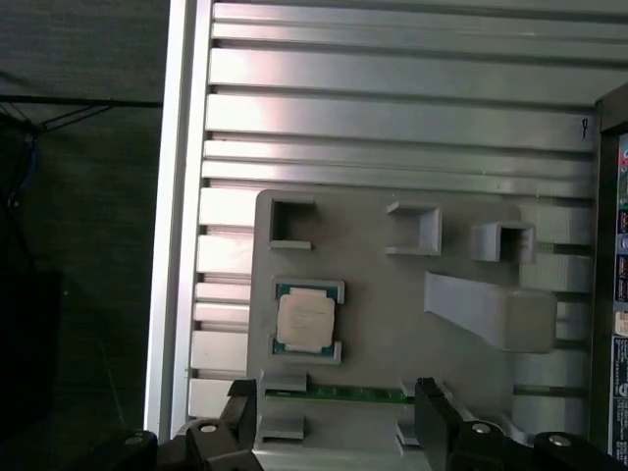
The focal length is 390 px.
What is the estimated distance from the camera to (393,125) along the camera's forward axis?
32.7cm

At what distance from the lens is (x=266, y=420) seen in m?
0.306

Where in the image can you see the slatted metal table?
(392, 118)

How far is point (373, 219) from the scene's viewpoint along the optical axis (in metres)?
0.318

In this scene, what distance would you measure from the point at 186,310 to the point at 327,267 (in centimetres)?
12.2

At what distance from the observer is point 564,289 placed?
32.3 centimetres

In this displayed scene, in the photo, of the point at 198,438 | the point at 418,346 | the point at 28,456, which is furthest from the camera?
the point at 28,456

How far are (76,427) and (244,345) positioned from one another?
1.158 metres

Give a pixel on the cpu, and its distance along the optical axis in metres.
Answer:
(306, 320), 0.301 metres

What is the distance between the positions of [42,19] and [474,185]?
1478 millimetres

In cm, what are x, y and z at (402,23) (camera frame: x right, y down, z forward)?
(7.7, -18.5, 32.9)

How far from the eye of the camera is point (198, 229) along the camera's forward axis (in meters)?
0.328

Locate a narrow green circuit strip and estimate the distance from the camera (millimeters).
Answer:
(339, 393), 298 millimeters

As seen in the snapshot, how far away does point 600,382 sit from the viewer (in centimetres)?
30.4

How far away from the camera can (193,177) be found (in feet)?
1.073

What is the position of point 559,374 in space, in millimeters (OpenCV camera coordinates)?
(206, 112, 321)

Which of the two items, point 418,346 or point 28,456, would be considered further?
point 28,456

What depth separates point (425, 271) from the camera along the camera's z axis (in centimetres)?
31.7

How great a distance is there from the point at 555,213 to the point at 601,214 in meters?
0.031
